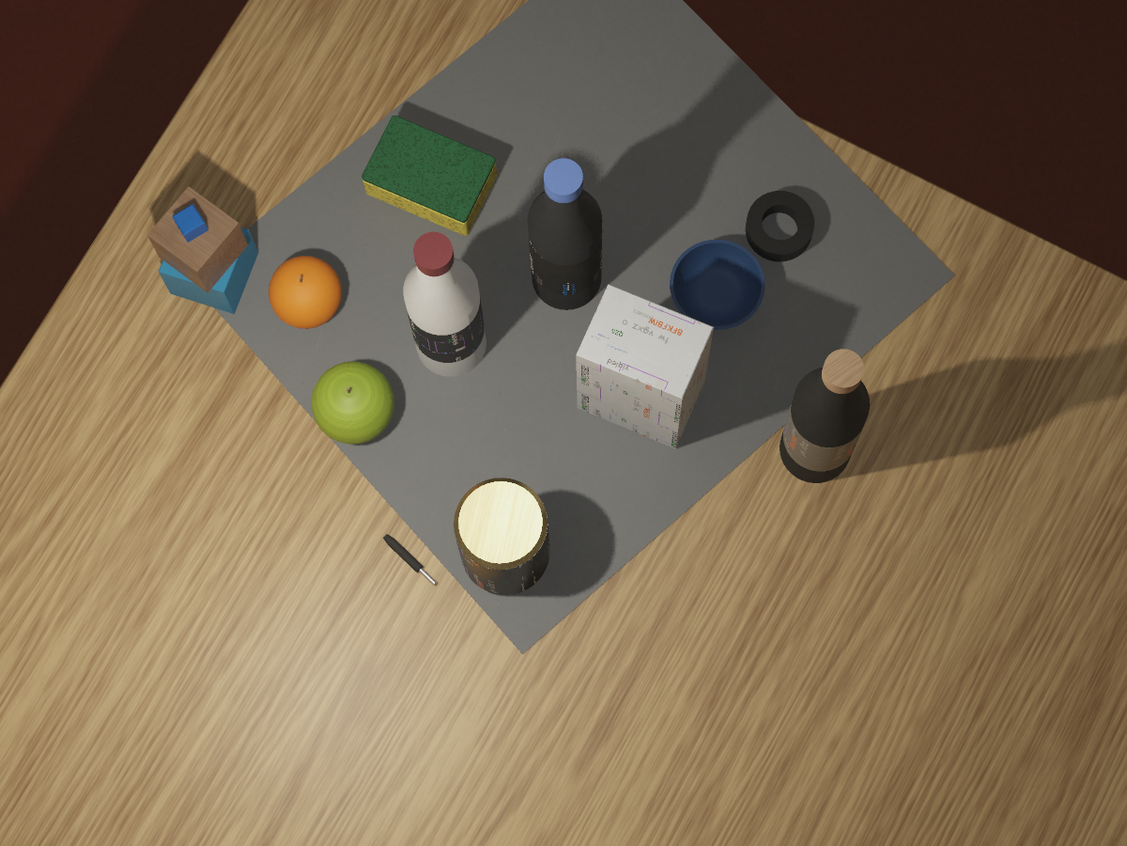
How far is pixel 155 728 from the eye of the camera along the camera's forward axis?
1.88 m

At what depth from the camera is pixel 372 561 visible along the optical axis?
75.37 inches

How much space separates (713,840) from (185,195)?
2.218ft

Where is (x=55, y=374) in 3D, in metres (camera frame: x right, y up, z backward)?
(-0.432, 0.041, -1.962)

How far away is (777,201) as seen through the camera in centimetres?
197.4

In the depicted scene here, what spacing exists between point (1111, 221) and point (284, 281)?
56.20 inches

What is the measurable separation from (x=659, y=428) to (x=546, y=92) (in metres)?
0.34

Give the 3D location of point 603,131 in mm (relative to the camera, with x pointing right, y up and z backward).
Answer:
(35, 255, -2014)

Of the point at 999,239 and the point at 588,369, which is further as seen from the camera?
the point at 999,239

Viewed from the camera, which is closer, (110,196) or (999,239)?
(999,239)

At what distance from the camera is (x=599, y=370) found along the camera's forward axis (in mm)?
1814

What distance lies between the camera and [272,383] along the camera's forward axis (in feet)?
6.42

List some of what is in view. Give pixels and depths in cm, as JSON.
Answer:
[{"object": "can", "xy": [502, 536], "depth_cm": 180.5}, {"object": "block", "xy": [190, 223], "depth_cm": 185.5}]

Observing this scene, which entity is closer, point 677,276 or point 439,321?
point 439,321

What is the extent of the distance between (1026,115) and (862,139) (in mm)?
219

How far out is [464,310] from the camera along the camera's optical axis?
5.965 feet

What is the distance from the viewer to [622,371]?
1.80m

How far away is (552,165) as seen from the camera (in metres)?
1.76
